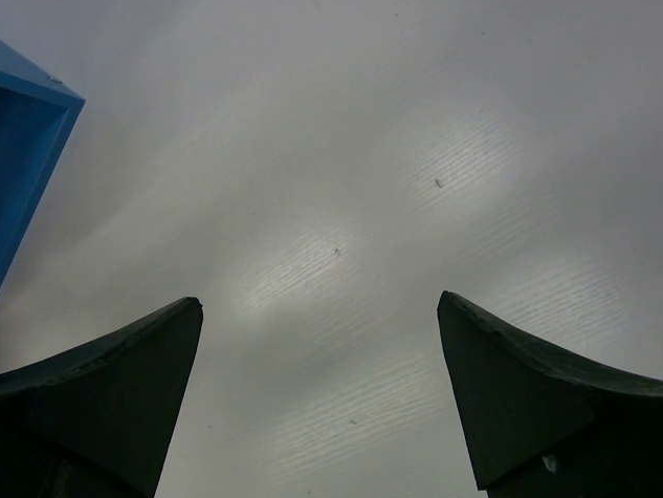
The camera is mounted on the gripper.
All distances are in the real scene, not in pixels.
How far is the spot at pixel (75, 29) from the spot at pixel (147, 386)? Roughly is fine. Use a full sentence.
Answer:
The estimated distance from the spot at pixel (147, 386) to the spot at pixel (75, 29) is 408mm.
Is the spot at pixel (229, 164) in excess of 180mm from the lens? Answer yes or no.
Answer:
yes
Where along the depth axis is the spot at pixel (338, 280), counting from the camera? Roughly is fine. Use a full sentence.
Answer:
Looking through the camera, the spot at pixel (338, 280) is about 324mm away.
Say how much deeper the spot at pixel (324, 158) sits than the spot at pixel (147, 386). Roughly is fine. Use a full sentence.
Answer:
The additional distance from the camera to the spot at pixel (324, 158), beyond the spot at pixel (147, 386), is 217mm.
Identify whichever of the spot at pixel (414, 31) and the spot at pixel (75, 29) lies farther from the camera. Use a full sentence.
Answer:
Looking at the spot at pixel (414, 31) and the spot at pixel (75, 29), the one further back is the spot at pixel (75, 29).
